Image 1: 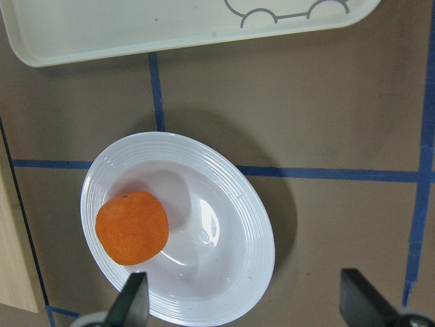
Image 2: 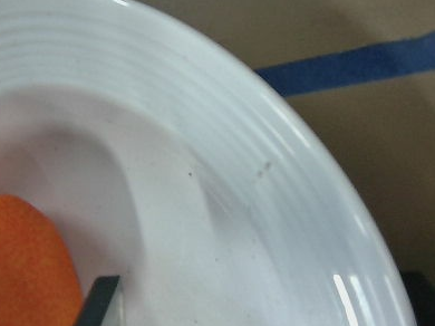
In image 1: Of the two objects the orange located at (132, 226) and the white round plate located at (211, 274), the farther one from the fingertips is the white round plate.
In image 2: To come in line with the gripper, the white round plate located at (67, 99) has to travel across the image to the right.
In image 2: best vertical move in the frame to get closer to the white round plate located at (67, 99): up
